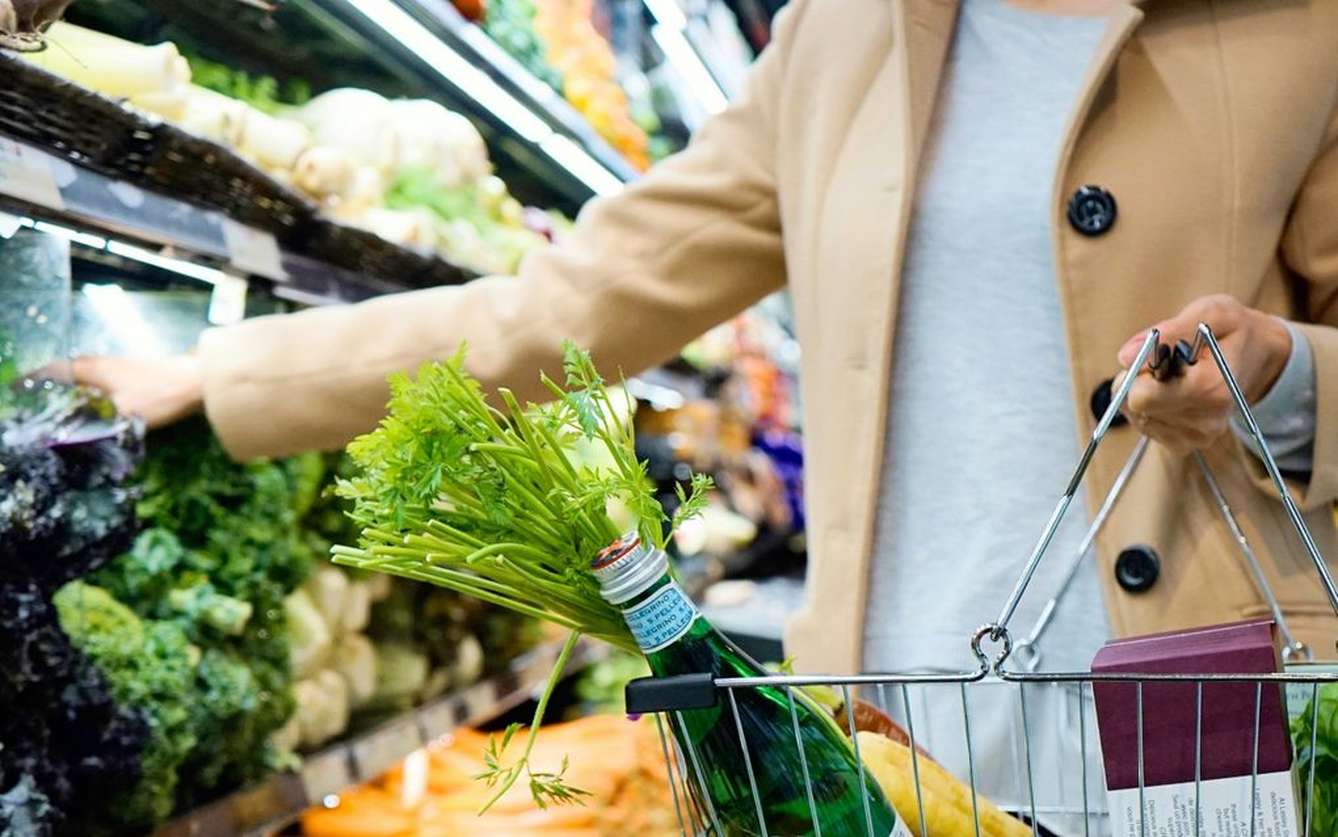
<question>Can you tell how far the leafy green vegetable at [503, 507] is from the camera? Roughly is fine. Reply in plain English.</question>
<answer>The depth is 97 cm.</answer>
